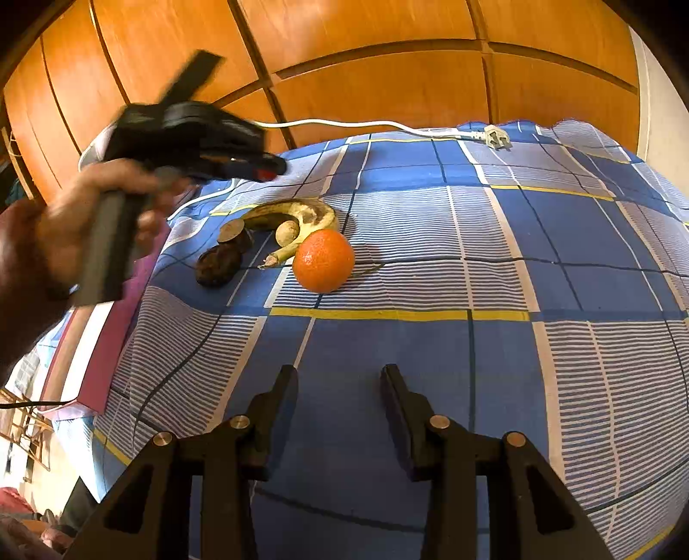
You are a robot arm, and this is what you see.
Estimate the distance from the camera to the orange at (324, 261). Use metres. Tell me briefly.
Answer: Its depth is about 0.153 m.
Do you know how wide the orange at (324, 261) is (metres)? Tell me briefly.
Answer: 0.035 m, roughly.
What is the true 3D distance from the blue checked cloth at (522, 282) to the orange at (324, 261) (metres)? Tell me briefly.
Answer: I'd say 0.125 m.
